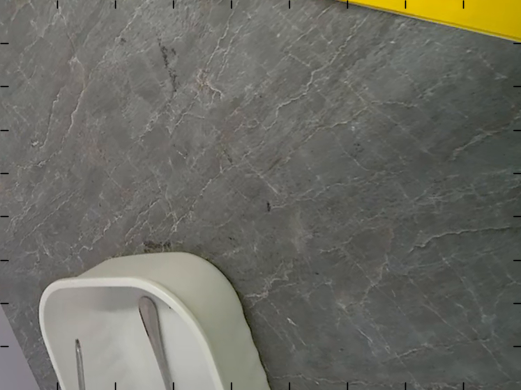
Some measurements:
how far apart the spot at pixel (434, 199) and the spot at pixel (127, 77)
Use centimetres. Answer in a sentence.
Going straight from the spot at pixel (434, 199) to the spot at pixel (127, 77) covers 19.9 centimetres.
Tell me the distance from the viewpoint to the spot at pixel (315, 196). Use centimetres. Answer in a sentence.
Along the camera's viewing axis, the spot at pixel (315, 196) is 30.0 centimetres out.
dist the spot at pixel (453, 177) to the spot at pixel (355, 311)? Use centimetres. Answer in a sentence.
The vector from the spot at pixel (453, 177) to the spot at pixel (355, 311) has a length of 9.6 centimetres.
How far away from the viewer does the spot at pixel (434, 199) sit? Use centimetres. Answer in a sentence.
In this image, the depth of the spot at pixel (434, 199) is roughly 27.6 centimetres.
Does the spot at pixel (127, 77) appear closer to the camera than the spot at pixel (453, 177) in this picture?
Nope.
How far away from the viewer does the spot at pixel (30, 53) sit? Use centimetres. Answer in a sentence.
From the viewpoint of this photo, the spot at pixel (30, 53) is 35.2 centimetres away.
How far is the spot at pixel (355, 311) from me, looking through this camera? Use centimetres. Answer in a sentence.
Judging by eye, the spot at pixel (355, 311) is 31.7 centimetres from the camera.
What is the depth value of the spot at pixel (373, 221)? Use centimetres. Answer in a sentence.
The camera depth at the spot at pixel (373, 221) is 29.3 centimetres.
